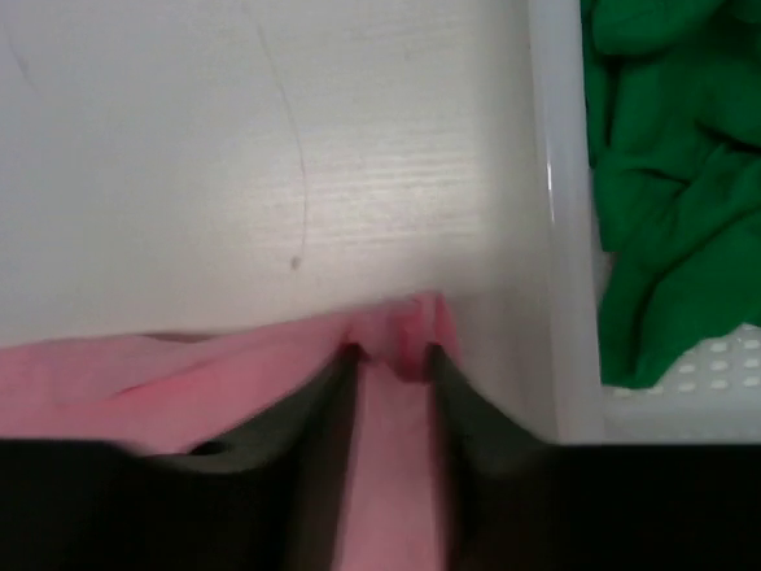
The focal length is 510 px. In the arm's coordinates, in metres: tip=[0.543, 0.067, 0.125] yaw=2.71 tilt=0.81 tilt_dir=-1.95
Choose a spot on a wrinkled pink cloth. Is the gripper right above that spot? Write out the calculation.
Wrinkled pink cloth: pixel (160, 396)
Where the gripper would land: (414, 319)
Gap right in the picture ≈ -0.128 m
Gap up in the picture ≈ -0.040 m
Picture right, in the arm's axes = (cos(yaw), sin(yaw)) = (cos(2.71), sin(2.71)) = (-0.908, 0.418)
Picture up, in the arm's axes = (-sin(yaw), cos(yaw)) = (-0.418, -0.908)
Move = gap right × picture right + gap up × picture up = -0.128 × (-0.908, 0.418) + (-0.040) × (-0.418, -0.908) = (0.133, -0.017) m
Target = tip + move = (0.543, 0.067) + (0.133, -0.017) = (0.676, 0.050) m
Distance to move = √(0.133² + (-0.017)²) = 0.134 m
Lined up (within 0.02 m)? 0.134 ≥ 0.02, so no
